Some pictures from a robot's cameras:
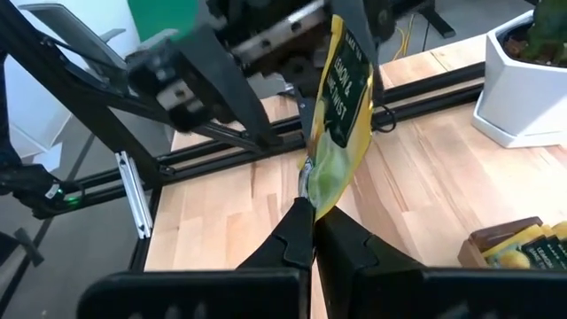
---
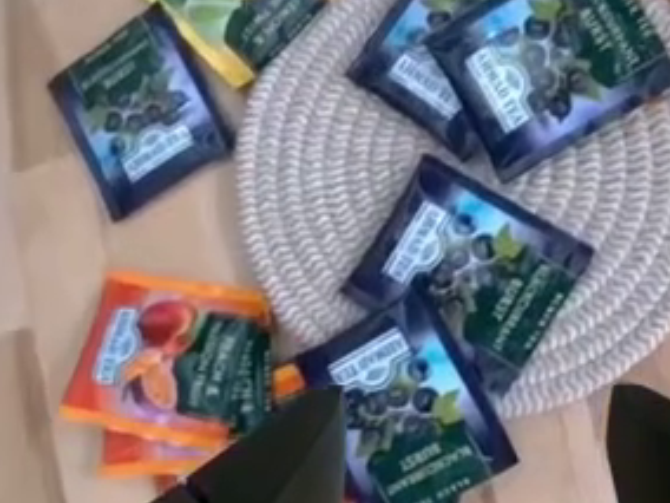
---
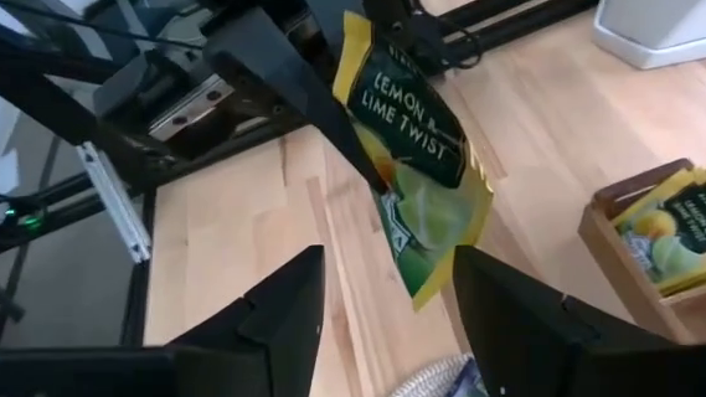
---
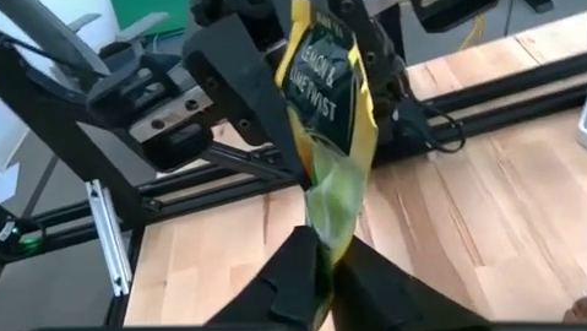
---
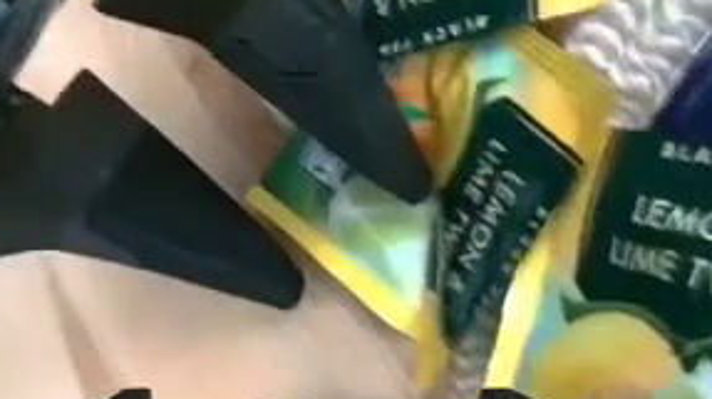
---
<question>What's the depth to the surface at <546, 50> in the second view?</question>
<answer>about 11.1 in</answer>
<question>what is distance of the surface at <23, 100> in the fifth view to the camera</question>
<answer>about 7.0 in</answer>
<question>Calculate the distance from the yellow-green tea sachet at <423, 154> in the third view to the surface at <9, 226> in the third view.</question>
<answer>about 26.9 in</answer>
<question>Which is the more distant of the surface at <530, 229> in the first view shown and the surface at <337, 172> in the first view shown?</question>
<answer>the surface at <530, 229> in the first view shown</answer>
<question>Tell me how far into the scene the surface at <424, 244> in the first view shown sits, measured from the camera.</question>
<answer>about 14.4 in</answer>
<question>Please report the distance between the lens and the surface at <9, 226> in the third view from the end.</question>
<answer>about 22.4 in</answer>
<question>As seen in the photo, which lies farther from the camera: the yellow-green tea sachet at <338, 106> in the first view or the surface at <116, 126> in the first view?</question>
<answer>the surface at <116, 126> in the first view</answer>
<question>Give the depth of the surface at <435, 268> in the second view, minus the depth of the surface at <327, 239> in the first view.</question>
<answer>8.4 in</answer>
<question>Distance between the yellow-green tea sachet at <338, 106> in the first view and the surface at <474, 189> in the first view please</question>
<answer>about 15.4 in</answer>
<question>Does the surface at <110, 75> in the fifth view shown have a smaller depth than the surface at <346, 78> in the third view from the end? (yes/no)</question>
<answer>no</answer>
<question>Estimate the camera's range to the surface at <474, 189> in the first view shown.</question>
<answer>about 15.6 in</answer>
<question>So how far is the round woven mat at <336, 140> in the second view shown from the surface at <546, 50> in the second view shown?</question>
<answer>about 3.6 in</answer>
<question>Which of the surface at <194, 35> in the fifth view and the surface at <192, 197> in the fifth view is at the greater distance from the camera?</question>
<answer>the surface at <192, 197> in the fifth view</answer>
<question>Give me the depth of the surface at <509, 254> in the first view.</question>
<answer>about 11.3 in</answer>
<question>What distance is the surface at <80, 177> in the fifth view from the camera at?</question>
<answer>about 6.6 in</answer>
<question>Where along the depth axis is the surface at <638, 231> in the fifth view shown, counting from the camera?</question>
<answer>about 5.2 in</answer>
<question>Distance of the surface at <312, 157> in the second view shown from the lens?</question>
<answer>about 12.6 in</answer>
